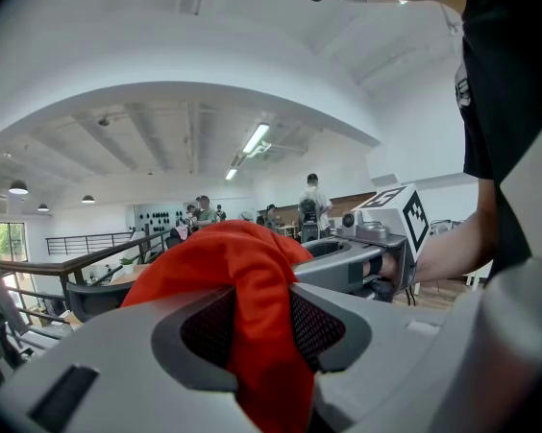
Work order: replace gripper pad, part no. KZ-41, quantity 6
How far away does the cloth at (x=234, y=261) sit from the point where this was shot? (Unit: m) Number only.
0.10
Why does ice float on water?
Ice floats because it is less dense than liquid water.
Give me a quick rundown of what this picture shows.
A wrist or hand-held gripper view of red-orange fabric between the jaws, with a second marker-tagged device by someone's arm and people in a bright, white-walled room behind.
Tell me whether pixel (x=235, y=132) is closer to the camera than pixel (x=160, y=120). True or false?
false
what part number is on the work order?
The part number is KZ-41.
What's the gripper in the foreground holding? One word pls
Cloth
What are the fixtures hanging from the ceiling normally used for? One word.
Lighting
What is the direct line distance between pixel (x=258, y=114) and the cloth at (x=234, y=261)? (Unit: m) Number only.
3.60
